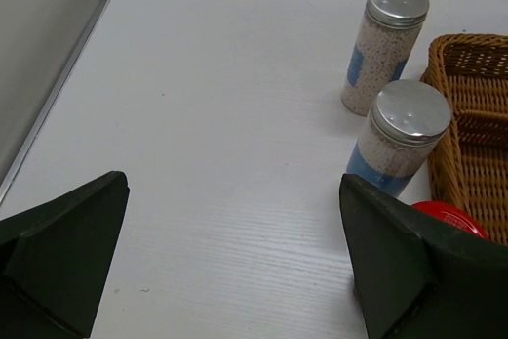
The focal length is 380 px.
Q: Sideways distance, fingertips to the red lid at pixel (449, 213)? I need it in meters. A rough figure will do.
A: About 0.14 m right, I think.
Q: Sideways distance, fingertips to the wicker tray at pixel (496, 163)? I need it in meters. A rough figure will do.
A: About 0.29 m right, I think.
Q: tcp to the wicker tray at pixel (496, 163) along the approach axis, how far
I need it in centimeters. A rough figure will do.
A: Approx. 17 cm.
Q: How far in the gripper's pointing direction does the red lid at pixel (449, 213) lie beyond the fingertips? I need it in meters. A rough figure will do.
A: 0.04 m in the pointing direction.
